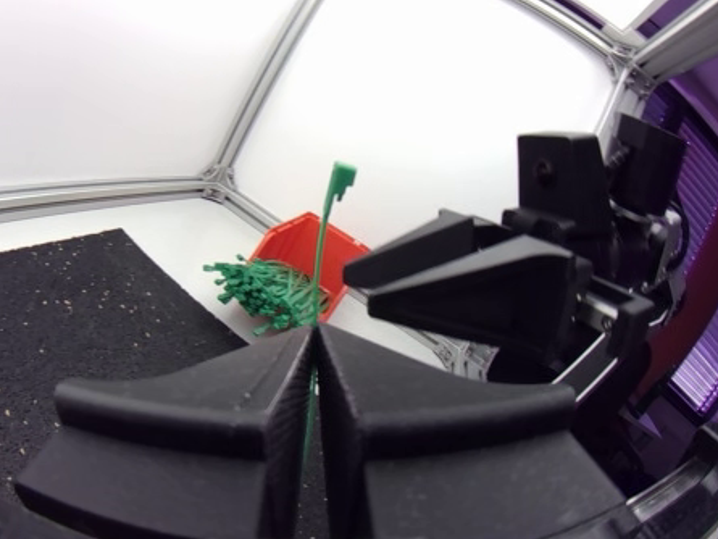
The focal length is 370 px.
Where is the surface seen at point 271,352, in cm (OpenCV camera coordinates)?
(-1.8, 1.8, 7.5)

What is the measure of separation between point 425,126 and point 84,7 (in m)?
0.659

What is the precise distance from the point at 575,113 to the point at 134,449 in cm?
83.7

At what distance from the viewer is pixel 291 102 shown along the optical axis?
76.6 centimetres

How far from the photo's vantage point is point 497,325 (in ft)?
0.493

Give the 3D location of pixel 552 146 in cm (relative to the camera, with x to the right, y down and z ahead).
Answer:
(10.0, -5.9, 16.0)

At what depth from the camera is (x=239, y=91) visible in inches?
28.64

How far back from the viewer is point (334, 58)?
717 mm

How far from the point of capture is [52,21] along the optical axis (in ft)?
0.847

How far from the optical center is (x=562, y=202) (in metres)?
0.164

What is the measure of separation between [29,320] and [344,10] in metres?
0.835

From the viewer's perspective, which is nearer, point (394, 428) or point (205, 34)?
point (394, 428)

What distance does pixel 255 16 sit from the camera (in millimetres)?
606

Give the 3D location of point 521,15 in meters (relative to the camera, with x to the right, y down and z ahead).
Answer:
(0.376, -0.530, 0.594)

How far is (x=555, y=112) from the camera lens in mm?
635

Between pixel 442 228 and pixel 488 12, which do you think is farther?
pixel 488 12

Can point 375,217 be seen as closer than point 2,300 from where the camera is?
No

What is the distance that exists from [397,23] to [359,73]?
149mm

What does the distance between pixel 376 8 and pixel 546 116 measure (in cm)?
43.8

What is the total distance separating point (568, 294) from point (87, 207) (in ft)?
2.131

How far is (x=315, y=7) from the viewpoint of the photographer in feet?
2.247

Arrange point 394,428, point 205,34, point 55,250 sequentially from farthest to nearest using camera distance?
1. point 205,34
2. point 55,250
3. point 394,428

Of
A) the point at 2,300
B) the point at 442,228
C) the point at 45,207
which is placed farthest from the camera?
the point at 45,207
